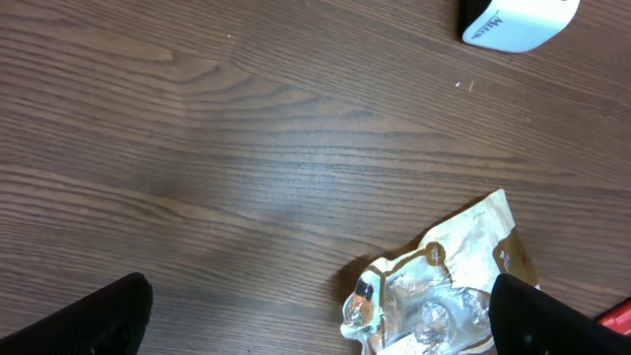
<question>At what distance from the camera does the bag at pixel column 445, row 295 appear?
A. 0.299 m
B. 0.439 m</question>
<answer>A</answer>
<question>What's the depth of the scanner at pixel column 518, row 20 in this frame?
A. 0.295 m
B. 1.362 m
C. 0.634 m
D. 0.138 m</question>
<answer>A</answer>
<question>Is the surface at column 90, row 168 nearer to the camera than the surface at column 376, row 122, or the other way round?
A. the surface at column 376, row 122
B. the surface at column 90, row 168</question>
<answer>B</answer>
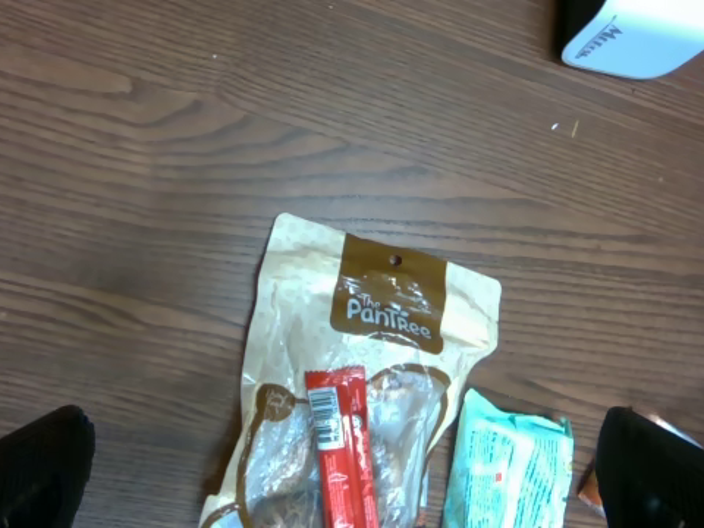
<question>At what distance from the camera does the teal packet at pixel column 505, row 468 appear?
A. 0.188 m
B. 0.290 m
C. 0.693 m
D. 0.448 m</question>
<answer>B</answer>
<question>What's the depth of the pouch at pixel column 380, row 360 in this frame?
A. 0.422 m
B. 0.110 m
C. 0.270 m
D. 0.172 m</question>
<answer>C</answer>
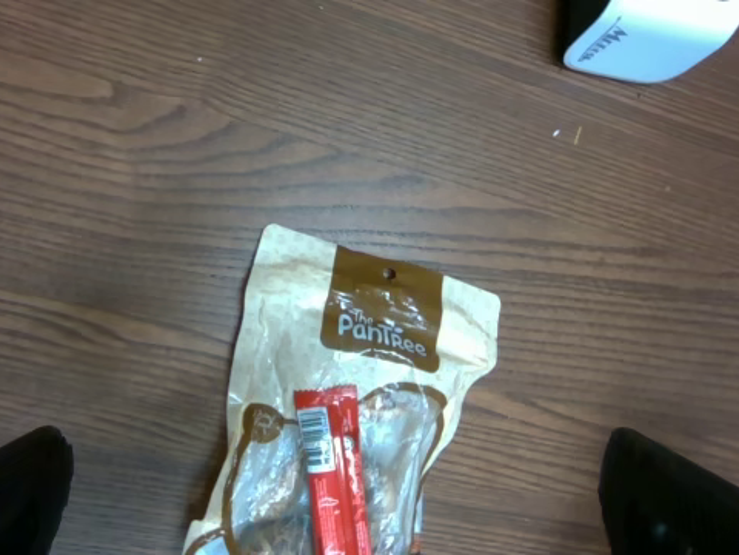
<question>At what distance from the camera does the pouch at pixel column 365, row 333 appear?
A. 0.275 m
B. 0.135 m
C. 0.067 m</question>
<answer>A</answer>
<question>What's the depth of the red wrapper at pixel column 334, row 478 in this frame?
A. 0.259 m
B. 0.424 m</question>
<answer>A</answer>
